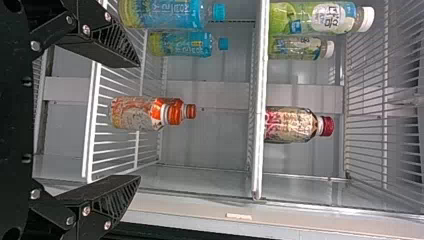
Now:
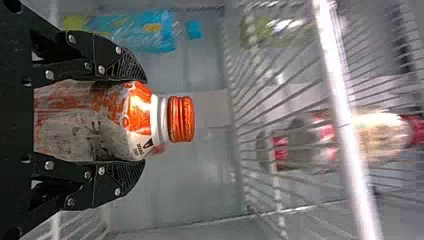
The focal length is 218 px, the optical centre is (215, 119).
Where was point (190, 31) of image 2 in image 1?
[220, 45]
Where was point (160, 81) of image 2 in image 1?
[203, 72]
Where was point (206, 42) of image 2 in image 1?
[240, 46]
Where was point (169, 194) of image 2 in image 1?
[198, 147]
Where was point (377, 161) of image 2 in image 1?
[294, 138]
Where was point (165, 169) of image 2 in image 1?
[198, 131]
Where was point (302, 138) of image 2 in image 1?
hidden
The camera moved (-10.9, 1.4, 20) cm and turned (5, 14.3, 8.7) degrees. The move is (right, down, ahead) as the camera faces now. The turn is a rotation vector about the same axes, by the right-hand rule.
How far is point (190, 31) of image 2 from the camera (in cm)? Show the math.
Match in image 1: (220, 45)
Lens distortion: small
Without the rotation = (220, 45) rotated by (-5, -14.3, -8.7) degrees = (155, 68)
Shift in y = 68 - 31 = 37 px
Pixels from centre = 68 - 119 = -51 px
Depth = (focal length × move down - pixels from centre × move ahead) / shift = (218 × 1.4 - (-51) × 20) / 37 = (305.2 - (-1020)) / 37 = 1325.2 / 37 = 35.8 cm
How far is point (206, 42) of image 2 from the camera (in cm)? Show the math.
Match in image 1: (240, 46)
Lens distortion: small
Without the rotation = (240, 46) rotated by (-5, -14.3, -8.7) degrees = (176, 67)
Shift in x = 176 - 206 = -30 px
Pixels from centre = 176 - 215 = -39 px
Depth = (focal length × move right - pixels from centre × move ahead) / shift = (218 × (-10.9) - (-39) × 20) / (-30) = (-2376.2 - (-780)) / (-30) = -1596.2 / (-30) = 53.2 cm
